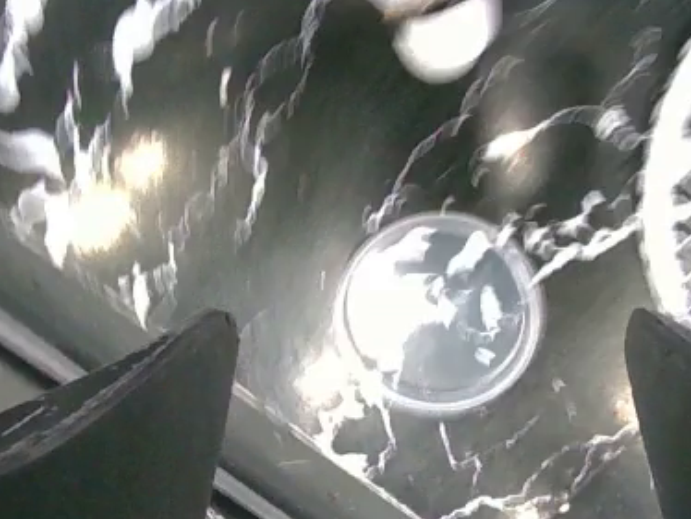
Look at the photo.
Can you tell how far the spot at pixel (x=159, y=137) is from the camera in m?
0.237
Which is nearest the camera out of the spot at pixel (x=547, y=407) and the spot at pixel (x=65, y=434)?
spot at pixel (x=65, y=434)
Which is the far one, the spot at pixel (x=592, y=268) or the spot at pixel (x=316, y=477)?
spot at pixel (x=316, y=477)
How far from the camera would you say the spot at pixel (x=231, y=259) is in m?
0.244
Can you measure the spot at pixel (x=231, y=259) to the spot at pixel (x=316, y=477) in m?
0.084
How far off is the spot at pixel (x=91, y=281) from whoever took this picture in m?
0.253
